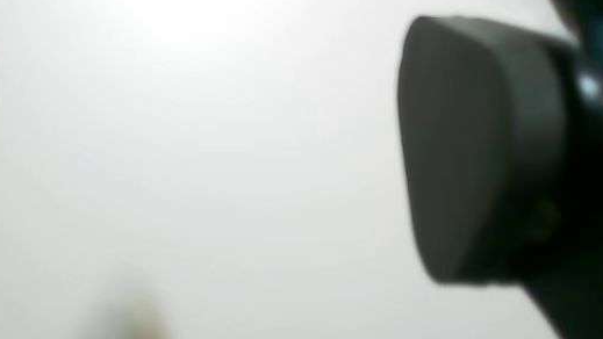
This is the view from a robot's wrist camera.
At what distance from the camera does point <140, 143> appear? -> 20.1 cm
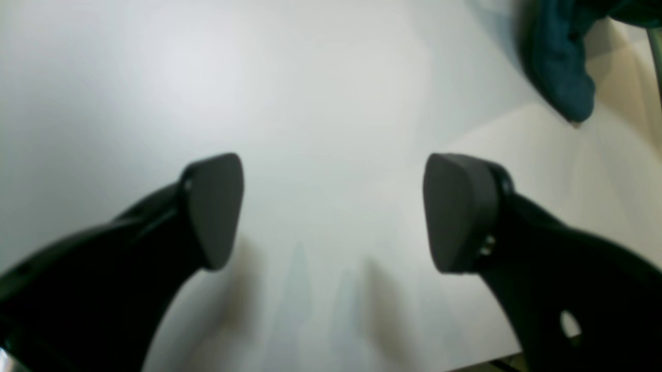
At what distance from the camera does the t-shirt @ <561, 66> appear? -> 25.5 cm
